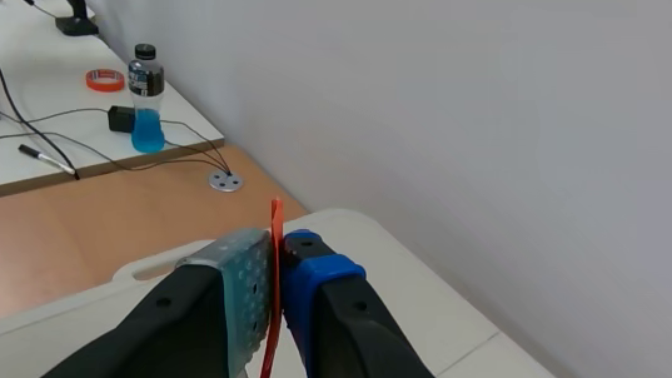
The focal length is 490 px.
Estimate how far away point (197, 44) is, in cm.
115.5
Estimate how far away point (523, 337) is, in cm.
72.7
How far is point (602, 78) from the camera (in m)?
0.540
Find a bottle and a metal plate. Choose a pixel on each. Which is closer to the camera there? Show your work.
Bottle: pixel (145, 71), depth ≈ 93.8 cm
Metal plate: pixel (225, 183), depth ≈ 104.1 cm
Depths: 93.8 < 104.1
Closer to the camera: bottle
